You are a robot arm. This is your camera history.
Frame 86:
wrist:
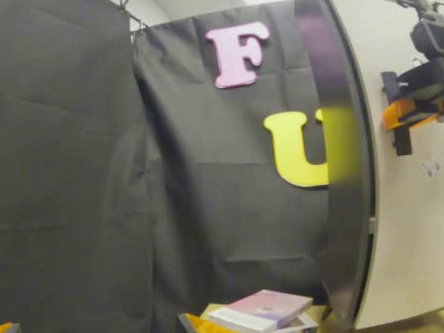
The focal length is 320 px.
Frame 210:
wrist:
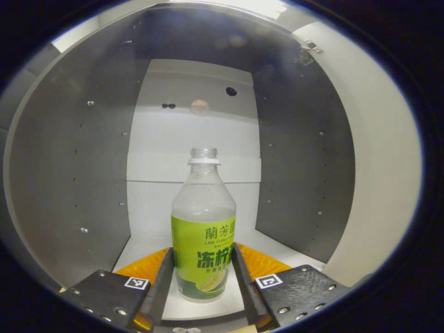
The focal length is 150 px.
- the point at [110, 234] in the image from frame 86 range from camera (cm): 98.7
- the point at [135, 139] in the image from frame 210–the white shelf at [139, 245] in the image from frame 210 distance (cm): 29.2
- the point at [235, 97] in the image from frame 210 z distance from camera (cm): 42.4
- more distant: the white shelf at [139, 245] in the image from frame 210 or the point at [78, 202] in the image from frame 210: white shelf at [139, 245] in the image from frame 210
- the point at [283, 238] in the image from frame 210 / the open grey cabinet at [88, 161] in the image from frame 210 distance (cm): 41.3
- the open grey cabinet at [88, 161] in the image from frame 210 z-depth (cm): 12.9
